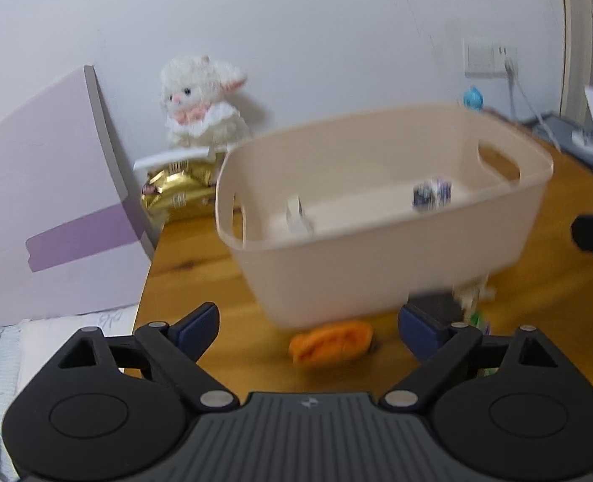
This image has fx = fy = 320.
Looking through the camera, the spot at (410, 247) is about 206 millimetres away.
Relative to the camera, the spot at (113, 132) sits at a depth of 558 millimetres.
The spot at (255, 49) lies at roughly 507 millimetres from the camera.
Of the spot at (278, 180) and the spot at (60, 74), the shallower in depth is the spot at (278, 180).
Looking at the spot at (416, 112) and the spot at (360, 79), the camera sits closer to the spot at (416, 112).
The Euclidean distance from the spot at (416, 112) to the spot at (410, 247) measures 223 millimetres.
